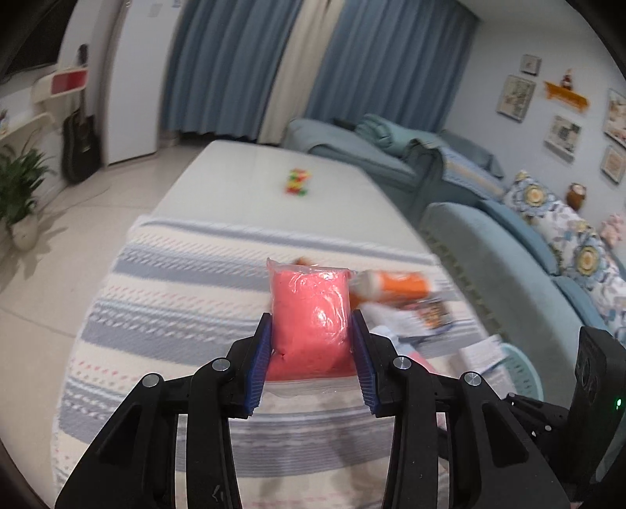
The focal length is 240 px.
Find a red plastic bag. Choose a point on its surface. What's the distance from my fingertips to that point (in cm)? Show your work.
Where the fingertips would meet: at (312, 322), depth ≈ 13.1 cm
Red plastic bag: at (309, 297), depth ≈ 11.4 cm
Ahead = object depth − fingertip depth = 11.4 − 13.1 = -1.7 cm
Right of the fingertips ≈ -0.1 cm
Down from the fingertips ≈ -1.6 cm
Distance = √(ahead² + right² + down²) = √((-1.7)² + (-0.1)² + (-1.6)²) = 2.3 cm
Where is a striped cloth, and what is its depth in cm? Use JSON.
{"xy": [183, 290], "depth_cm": 29.8}
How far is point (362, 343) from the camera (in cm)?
9.0
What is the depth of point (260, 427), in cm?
19.7
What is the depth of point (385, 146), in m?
1.410
